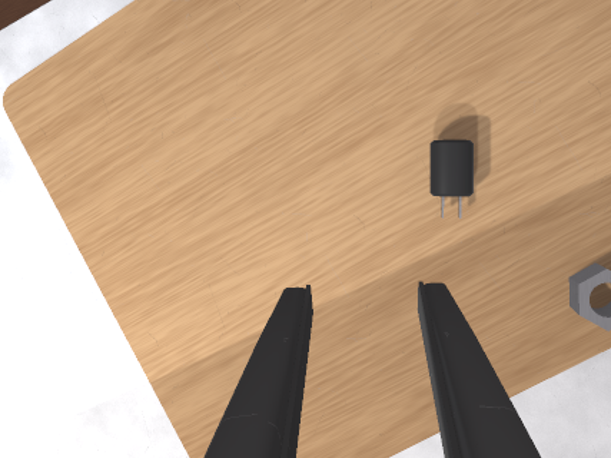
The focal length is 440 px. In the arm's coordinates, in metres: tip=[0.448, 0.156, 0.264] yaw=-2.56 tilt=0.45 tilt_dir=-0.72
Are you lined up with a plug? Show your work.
Plug: pixel (451, 169)
Going straight down, the gripper lands at: (403, 200)
Error right in the image ≈ 0.036 m
Error up in the image ≈ 0.023 m
Image right, in the arm's axes = (cos(yaw), sin(yaw)) = (cos(-2.56), sin(-2.56)) = (-0.836, -0.549)
Image up, in the arm's axes = (-sin(yaw), cos(yaw)) = (0.549, -0.836)
Move = error right × image right + error up × image up = 0.036 × (-0.836, -0.549) + 0.023 × (0.549, -0.836) = (-0.017, -0.039) m
Goal = tip + move = (0.448, 0.156) + (-0.017, -0.039) = (0.431, 0.117) m
Length of the move = √((-0.017)² + (-0.039)²) = 0.043 m
Lined up (within 0.02 m)? 0.043 ≥ 0.02, so no
